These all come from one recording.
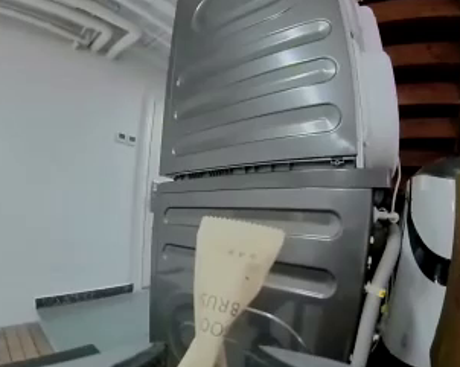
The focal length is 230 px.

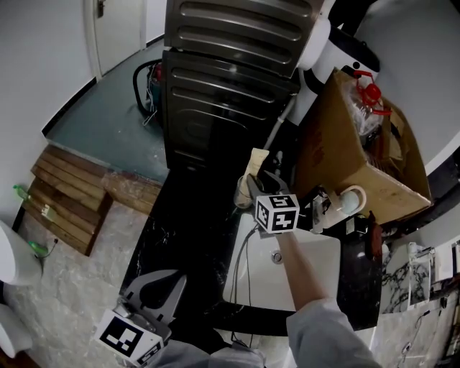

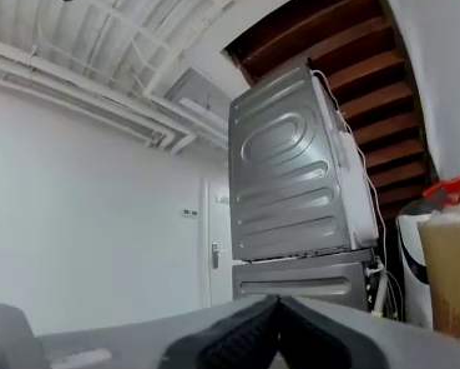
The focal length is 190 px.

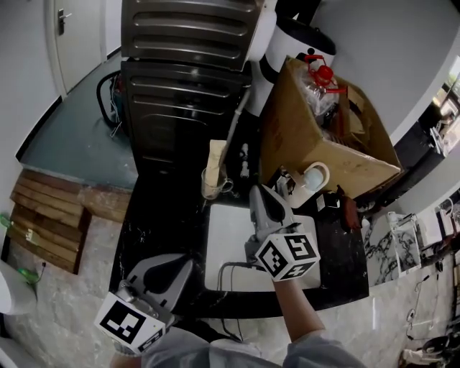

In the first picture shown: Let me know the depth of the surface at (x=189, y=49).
The depth is 0.61 metres.
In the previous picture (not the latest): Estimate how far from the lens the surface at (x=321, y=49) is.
About 1.21 metres from the camera.
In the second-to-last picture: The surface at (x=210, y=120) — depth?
That's 2.11 metres.
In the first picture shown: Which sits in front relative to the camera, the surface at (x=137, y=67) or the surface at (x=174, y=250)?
That's the surface at (x=174, y=250).
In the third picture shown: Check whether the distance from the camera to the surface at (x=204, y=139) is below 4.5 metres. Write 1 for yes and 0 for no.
1
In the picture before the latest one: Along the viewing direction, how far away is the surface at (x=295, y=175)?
Roughly 0.62 metres from the viewpoint.
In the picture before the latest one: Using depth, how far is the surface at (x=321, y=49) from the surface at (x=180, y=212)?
About 2.20 metres, straight-line.
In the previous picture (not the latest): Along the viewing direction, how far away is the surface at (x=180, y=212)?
Looks like 2.32 metres.
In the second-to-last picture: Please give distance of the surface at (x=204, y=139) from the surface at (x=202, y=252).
My estimate is 1.56 metres.
